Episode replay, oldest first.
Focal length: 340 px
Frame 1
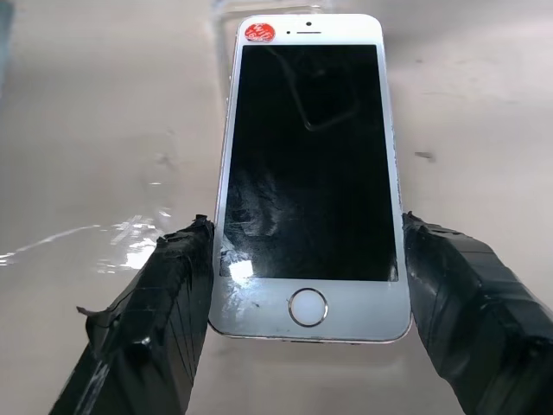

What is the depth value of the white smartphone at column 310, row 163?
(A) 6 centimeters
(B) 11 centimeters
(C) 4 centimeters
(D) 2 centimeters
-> (B) 11 centimeters
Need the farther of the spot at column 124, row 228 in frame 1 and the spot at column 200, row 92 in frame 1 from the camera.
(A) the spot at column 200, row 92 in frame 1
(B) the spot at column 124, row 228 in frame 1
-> (A) the spot at column 200, row 92 in frame 1
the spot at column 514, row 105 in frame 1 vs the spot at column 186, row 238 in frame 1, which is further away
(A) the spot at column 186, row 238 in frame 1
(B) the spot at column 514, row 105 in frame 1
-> (B) the spot at column 514, row 105 in frame 1
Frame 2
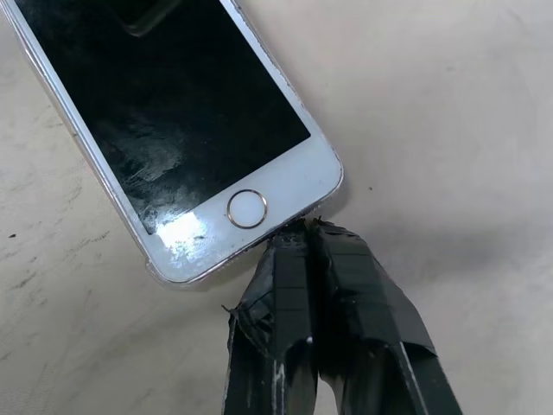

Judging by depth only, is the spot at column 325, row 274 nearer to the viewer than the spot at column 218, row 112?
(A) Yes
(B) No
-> (A) Yes
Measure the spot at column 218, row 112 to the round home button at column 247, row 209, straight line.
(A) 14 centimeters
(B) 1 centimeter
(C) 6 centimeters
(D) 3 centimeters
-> (D) 3 centimeters
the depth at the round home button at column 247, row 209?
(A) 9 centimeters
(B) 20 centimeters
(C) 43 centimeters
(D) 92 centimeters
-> (A) 9 centimeters
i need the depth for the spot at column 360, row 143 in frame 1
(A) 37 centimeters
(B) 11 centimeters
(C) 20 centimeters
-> (B) 11 centimeters
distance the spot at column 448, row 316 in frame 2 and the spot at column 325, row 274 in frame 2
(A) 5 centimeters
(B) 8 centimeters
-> (A) 5 centimeters
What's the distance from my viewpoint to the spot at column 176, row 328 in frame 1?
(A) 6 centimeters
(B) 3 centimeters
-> (A) 6 centimeters
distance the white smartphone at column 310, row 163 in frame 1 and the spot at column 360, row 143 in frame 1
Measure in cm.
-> 2 centimeters.
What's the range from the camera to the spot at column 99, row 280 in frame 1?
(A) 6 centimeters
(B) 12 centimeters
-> (B) 12 centimeters
